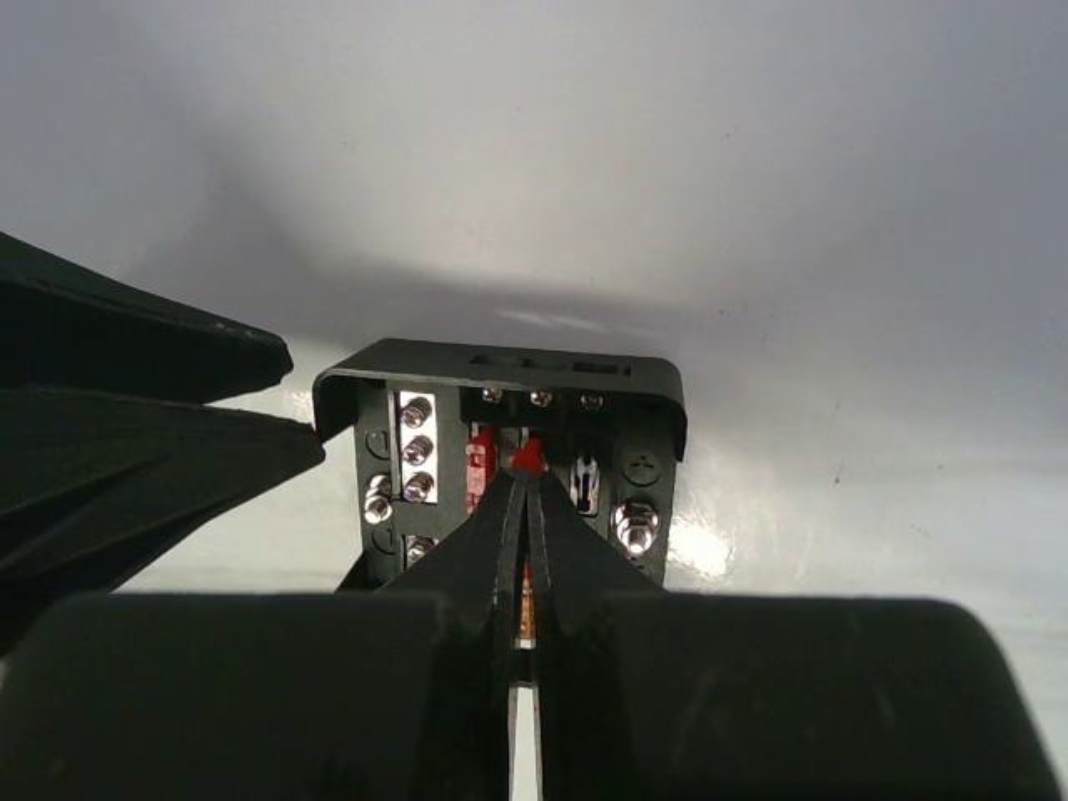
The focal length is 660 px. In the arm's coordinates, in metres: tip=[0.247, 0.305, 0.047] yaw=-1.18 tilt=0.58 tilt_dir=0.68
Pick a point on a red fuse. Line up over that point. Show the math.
Red fuse: pixel (479, 451)
Spot straight below the gripper: (543, 428)
Error right in the image ≈ -0.010 m
Error up in the image ≈ 0.005 m (measured parallel to the ground, though from here the point appears below the landing spot)
Image right, in the arm's axes = (cos(yaw), sin(yaw)) = (cos(-1.18), sin(-1.18)) = (0.381, -0.925)
Image up, in the arm's axes = (-sin(yaw), cos(yaw)) = (0.925, 0.381)
Move = error right * image right + error up * image up = -0.010 * (0.381, -0.925) + 0.005 * (0.925, 0.381) = (0.001, 0.011) m
New position = tip + move = (0.247, 0.305) + (0.001, 0.011) = (0.248, 0.316) m
Length of the move = sqrt(0.001^2 + 0.011^2) = 0.011 m
Already lined up (within 0.02 m)? 0.011 < 0.02, so yes
